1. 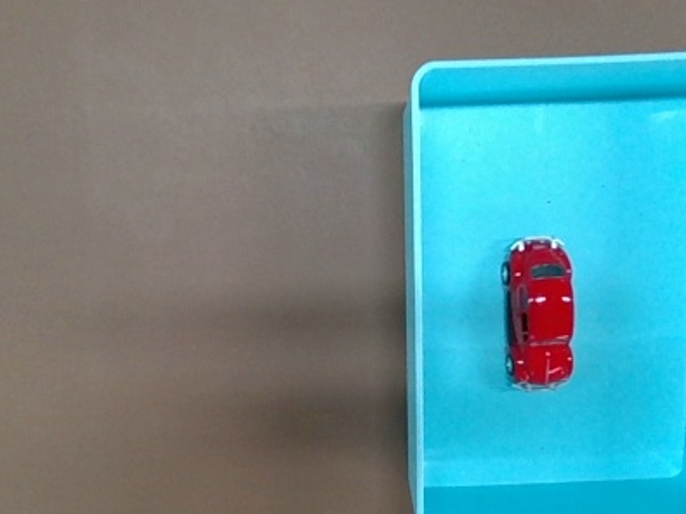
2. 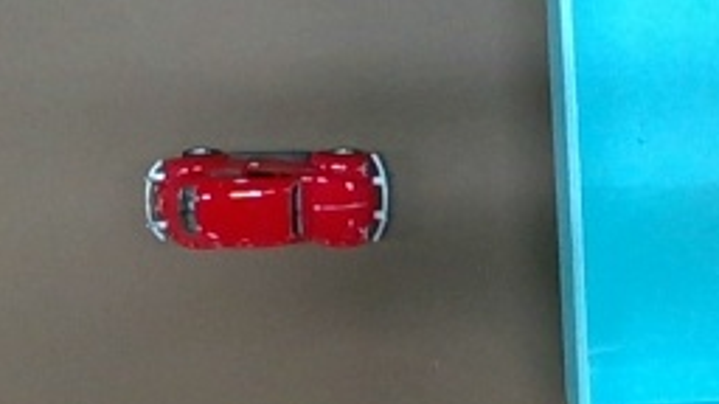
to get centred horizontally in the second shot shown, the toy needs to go right.
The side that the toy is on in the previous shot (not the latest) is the right.
